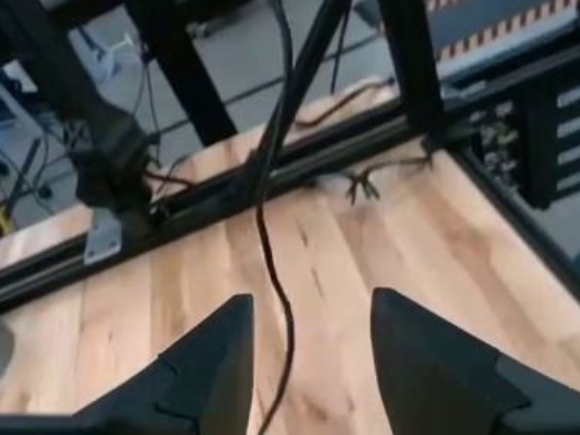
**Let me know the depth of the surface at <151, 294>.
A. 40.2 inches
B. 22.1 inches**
B. 22.1 inches

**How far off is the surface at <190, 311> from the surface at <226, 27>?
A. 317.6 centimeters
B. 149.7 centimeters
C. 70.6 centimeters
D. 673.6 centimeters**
A. 317.6 centimeters

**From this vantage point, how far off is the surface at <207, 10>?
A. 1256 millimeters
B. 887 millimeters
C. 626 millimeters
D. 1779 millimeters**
B. 887 millimeters

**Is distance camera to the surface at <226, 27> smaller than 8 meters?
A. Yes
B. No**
A. Yes

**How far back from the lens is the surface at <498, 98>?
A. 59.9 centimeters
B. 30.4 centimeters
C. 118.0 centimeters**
A. 59.9 centimeters

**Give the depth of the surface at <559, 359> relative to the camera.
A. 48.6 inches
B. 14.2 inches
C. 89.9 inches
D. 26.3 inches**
B. 14.2 inches

